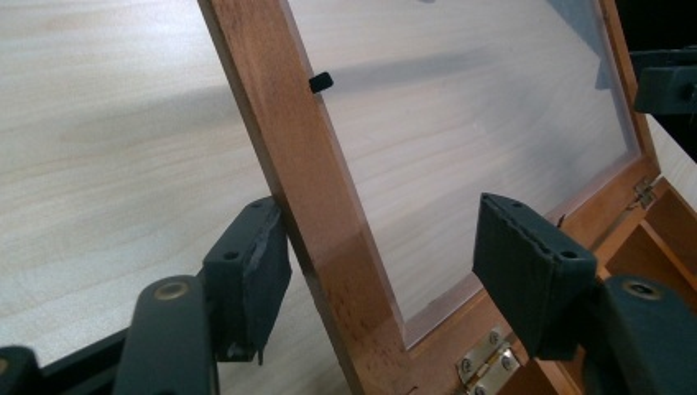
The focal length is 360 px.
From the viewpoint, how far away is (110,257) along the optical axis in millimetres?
132

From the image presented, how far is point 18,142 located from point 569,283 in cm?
18.7

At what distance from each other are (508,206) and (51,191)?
158 mm

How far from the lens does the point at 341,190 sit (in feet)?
0.284

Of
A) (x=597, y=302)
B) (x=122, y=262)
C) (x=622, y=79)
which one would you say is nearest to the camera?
(x=597, y=302)

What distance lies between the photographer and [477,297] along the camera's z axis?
0.114m

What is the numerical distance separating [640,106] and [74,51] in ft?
0.943

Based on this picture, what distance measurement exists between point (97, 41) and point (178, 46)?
3.6 centimetres

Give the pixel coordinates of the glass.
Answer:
[461,107]

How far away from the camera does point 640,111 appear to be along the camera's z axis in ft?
0.630

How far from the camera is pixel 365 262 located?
0.288ft

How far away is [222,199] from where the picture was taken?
160 mm

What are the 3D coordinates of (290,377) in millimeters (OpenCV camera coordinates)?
(-23, 69, 137)

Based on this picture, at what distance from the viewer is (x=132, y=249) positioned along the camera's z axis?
136 millimetres

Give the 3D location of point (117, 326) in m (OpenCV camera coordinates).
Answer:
(-0.080, 0.045, 0.123)

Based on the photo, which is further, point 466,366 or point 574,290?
point 466,366

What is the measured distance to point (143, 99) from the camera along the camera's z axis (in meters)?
0.168

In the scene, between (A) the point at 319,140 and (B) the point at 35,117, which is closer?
(A) the point at 319,140
